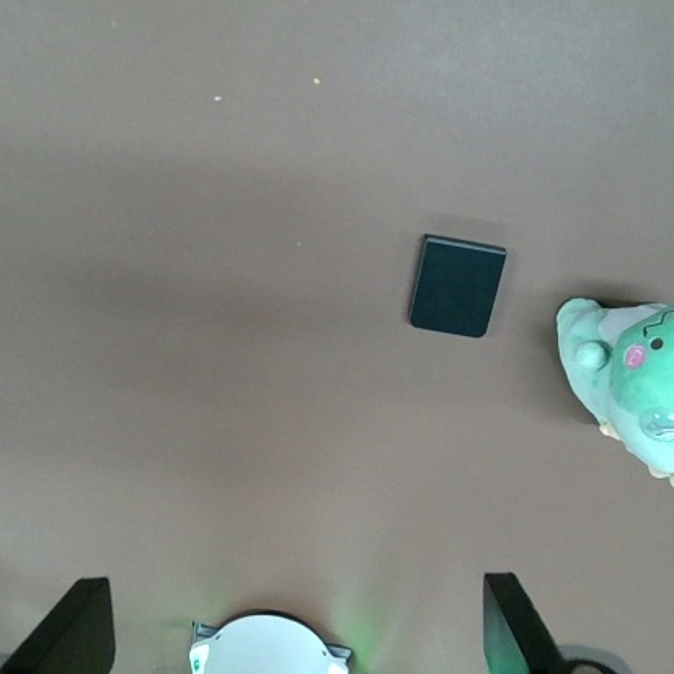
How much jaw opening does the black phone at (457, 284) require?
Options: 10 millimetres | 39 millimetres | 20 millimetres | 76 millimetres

76 millimetres

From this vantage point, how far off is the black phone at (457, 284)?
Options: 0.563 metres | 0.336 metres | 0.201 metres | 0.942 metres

0.563 metres

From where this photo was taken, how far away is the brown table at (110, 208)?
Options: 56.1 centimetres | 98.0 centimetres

56.1 centimetres

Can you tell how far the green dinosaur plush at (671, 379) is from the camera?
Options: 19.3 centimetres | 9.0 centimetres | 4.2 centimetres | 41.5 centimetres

41.5 centimetres

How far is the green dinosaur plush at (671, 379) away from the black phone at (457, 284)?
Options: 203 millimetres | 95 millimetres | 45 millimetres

203 millimetres

